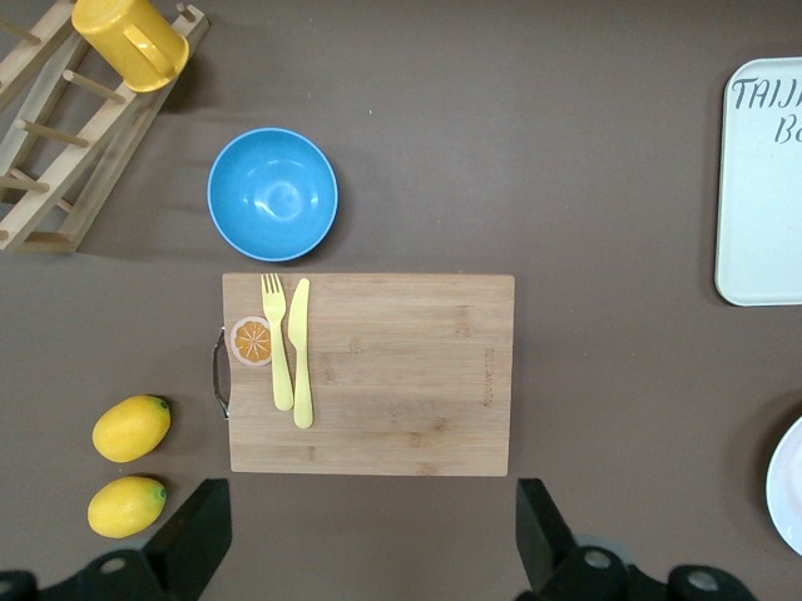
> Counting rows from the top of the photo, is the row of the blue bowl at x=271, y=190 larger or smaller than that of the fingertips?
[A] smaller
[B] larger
A
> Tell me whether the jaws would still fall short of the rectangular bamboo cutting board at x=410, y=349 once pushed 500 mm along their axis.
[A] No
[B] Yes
A
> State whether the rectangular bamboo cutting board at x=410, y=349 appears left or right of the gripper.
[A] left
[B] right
B
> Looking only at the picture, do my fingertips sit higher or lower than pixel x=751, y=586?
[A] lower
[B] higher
B
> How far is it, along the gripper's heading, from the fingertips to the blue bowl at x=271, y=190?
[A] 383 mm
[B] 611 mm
A
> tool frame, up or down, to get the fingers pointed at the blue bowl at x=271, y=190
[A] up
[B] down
A
